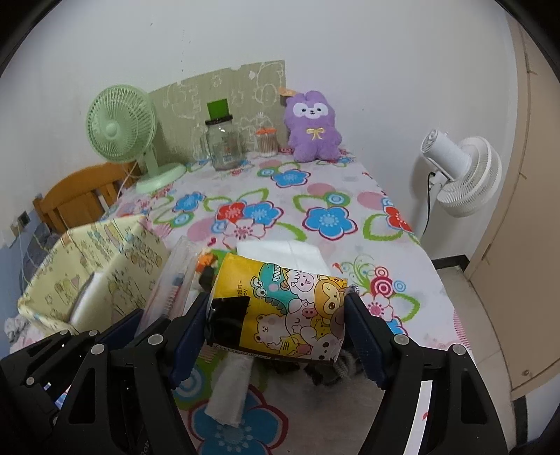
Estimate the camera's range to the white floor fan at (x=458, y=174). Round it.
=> 45 centimetres
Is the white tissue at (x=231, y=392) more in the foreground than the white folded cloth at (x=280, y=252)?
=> yep
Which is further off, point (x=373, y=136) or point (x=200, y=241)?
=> point (x=373, y=136)
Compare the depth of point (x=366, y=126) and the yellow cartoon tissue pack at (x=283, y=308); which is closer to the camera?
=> the yellow cartoon tissue pack at (x=283, y=308)
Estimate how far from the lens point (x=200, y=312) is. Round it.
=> 9 centimetres
